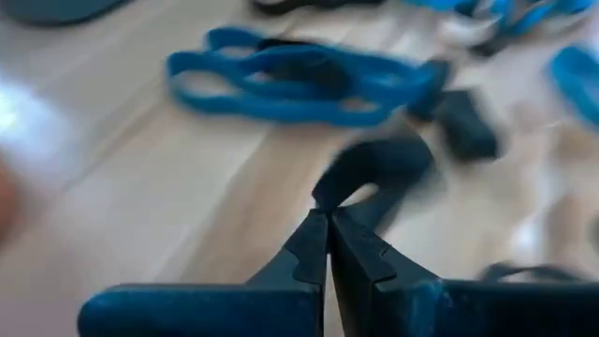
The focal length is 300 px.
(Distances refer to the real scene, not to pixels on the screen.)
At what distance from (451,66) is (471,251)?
13.3 centimetres

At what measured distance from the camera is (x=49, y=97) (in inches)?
7.09

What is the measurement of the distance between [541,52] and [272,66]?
25.7 cm

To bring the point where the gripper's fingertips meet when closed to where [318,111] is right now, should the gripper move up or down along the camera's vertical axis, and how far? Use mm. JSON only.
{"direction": "up", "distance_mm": 56}

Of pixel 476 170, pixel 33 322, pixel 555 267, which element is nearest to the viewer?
pixel 33 322

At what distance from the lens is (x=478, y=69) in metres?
0.250

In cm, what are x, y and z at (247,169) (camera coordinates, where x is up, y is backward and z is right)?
(0.1, -17.1, -3.0)

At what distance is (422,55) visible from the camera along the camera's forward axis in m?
0.251

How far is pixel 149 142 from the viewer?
17.2 centimetres

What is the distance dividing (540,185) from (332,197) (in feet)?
0.526

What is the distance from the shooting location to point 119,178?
6.22 inches

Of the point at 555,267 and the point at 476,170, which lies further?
the point at 476,170

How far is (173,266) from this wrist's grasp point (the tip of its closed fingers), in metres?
0.078

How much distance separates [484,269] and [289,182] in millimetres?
112

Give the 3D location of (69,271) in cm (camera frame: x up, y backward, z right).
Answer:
(-4.4, -13.2, -10.2)

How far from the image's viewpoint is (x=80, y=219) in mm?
144

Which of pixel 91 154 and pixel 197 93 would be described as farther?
pixel 197 93

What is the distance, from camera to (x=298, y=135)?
18.8 centimetres

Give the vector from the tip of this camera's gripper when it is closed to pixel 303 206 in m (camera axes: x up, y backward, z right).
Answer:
(0.000, -0.054, -0.009)

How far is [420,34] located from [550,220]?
0.181m

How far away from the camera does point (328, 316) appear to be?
135mm

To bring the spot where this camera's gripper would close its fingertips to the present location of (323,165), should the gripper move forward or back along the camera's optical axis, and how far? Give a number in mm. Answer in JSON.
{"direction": "forward", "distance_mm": 70}

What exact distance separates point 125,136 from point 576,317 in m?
0.195

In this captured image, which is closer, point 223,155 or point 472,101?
point 223,155

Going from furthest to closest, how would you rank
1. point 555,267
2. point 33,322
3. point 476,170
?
point 476,170
point 555,267
point 33,322

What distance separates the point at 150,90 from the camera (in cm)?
19.3

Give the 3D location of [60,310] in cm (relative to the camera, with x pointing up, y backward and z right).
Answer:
(-5.7, -12.3, -9.9)
